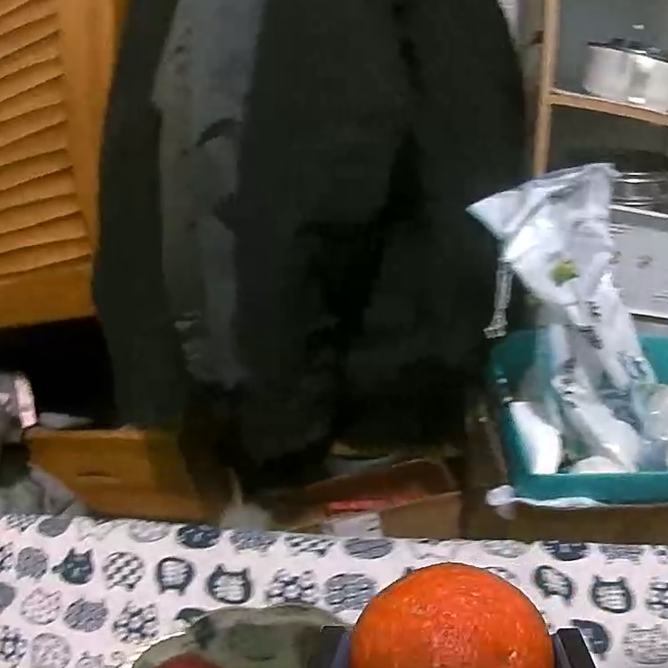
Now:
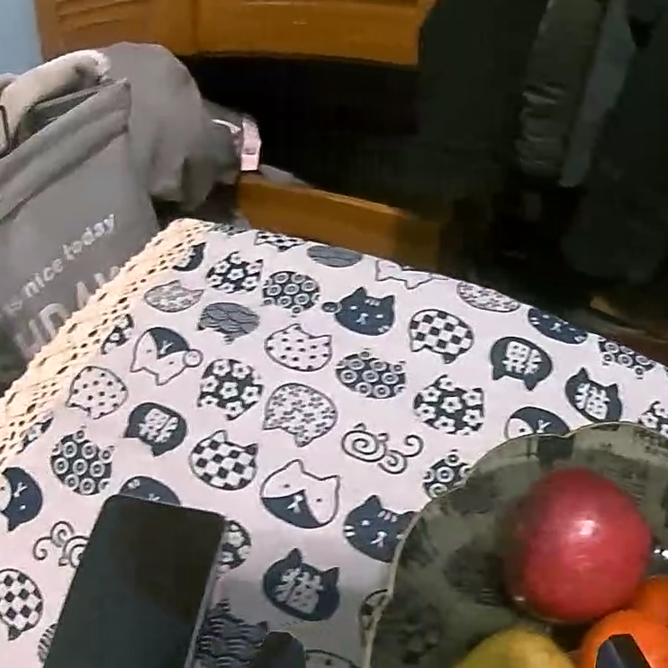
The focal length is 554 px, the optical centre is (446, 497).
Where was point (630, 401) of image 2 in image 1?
[258, 578]
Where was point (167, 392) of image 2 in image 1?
out of view
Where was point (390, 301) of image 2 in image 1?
[89, 554]
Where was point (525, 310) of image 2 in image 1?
[175, 531]
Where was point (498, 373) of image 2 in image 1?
[161, 589]
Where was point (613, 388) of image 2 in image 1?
[245, 571]
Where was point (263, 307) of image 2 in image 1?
[17, 580]
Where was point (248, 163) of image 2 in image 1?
[27, 419]
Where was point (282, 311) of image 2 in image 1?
[29, 580]
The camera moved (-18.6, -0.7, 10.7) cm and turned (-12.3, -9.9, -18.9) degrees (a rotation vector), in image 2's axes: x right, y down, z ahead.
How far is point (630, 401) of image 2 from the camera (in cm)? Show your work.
In image 1: (258, 578)
Lens distortion: too large to triangulate
Estimated depth ≈ 32.8 cm
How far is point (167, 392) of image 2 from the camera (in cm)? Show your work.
In image 1: out of view, so can't triangulate
Estimated depth ≈ 29.8 cm
